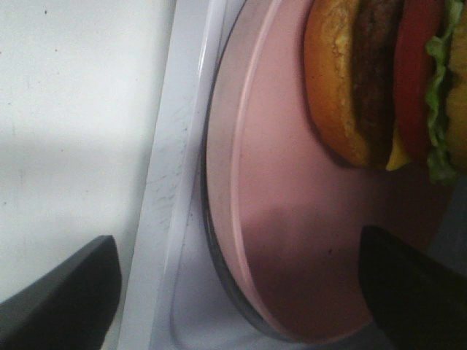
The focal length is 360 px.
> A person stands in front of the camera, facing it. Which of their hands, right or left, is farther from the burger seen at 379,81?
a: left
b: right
b: right
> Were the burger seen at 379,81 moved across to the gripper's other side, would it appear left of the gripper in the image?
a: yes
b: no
a: yes
